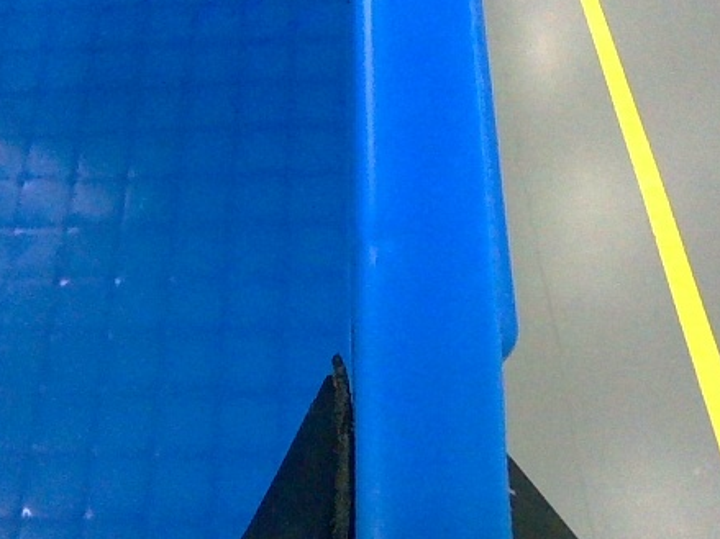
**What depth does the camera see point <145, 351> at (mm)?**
232 millimetres

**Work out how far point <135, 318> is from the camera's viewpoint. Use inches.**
9.3 inches

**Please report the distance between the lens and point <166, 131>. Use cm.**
25.8 centimetres

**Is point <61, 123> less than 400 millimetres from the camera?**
Yes

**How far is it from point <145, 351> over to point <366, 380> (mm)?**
179 millimetres

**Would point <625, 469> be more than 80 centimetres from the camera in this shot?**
Yes

